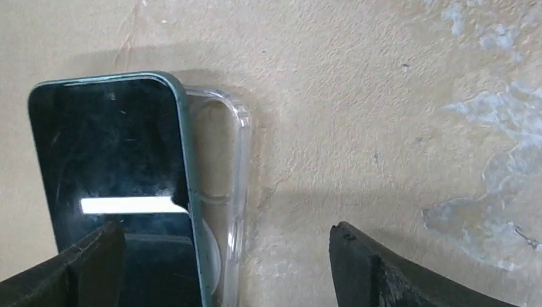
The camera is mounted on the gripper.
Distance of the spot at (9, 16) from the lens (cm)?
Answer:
20.5 cm.
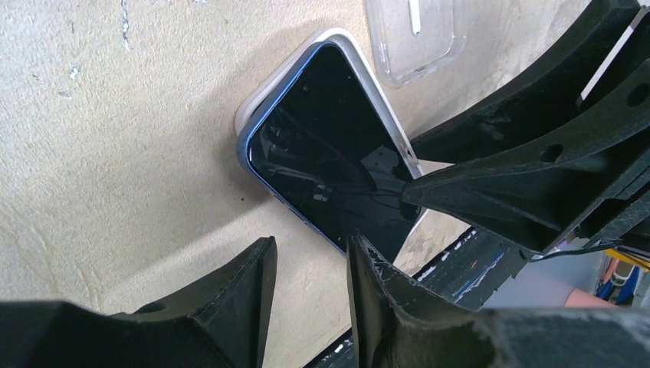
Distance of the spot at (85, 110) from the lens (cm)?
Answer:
11.6 cm.
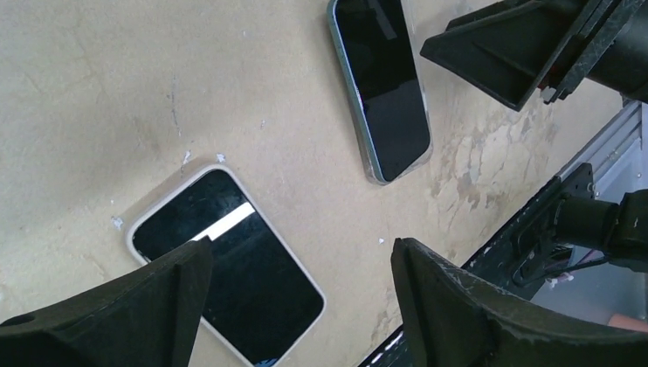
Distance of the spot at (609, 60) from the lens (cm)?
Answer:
23.2 cm.
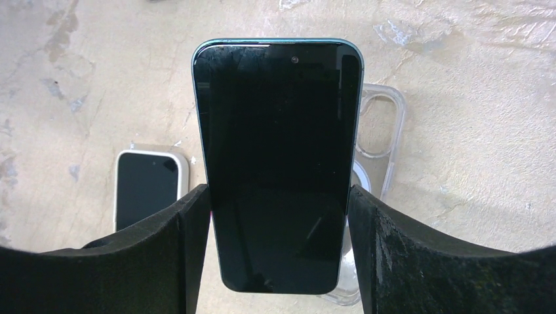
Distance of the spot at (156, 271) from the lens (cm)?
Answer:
8.1 cm.
